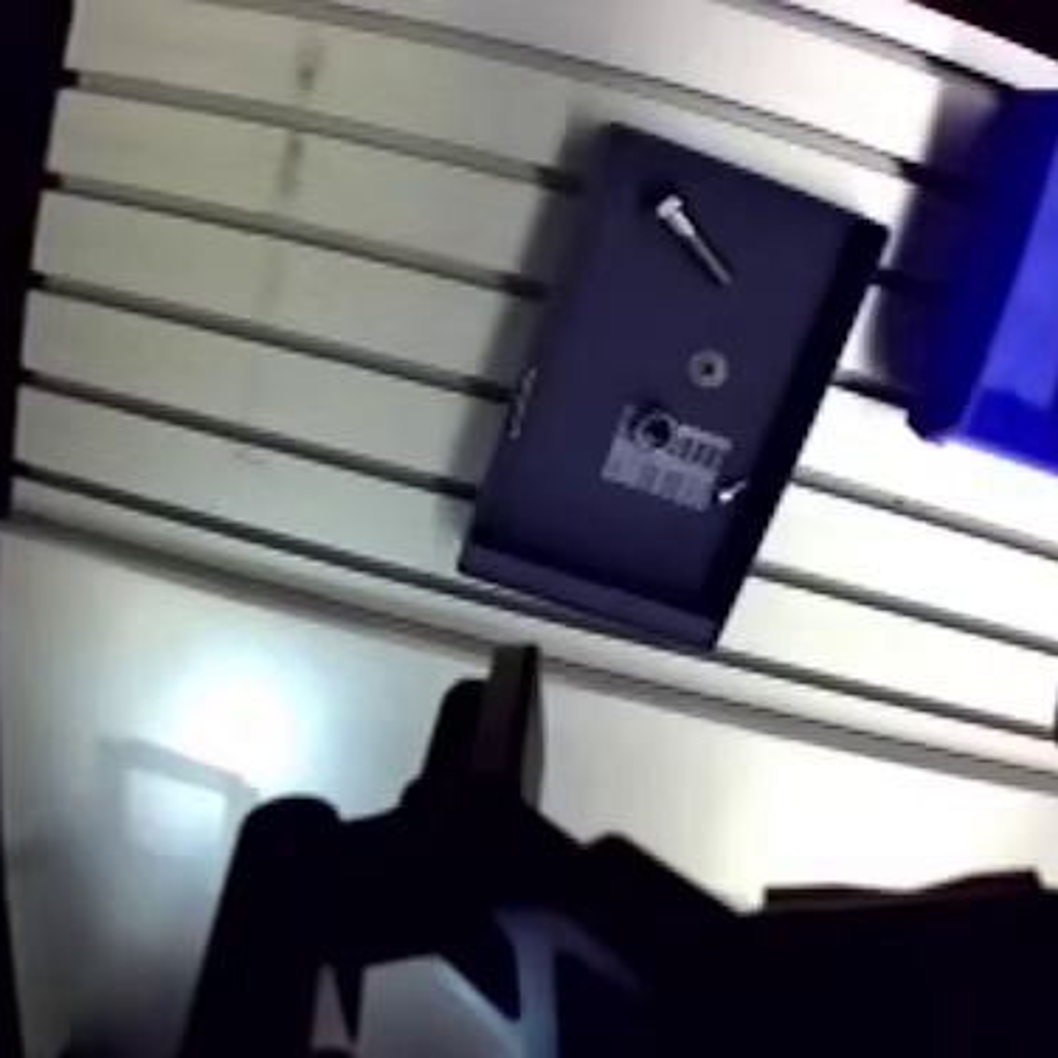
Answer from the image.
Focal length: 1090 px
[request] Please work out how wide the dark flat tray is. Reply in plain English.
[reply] Best guess: 12.5 cm.
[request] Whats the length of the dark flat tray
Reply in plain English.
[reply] My estimate is 20.9 cm.
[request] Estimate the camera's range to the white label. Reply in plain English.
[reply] 48.9 cm, roughly.
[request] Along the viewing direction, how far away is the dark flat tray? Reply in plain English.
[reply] Roughly 50.3 cm from the viewpoint.
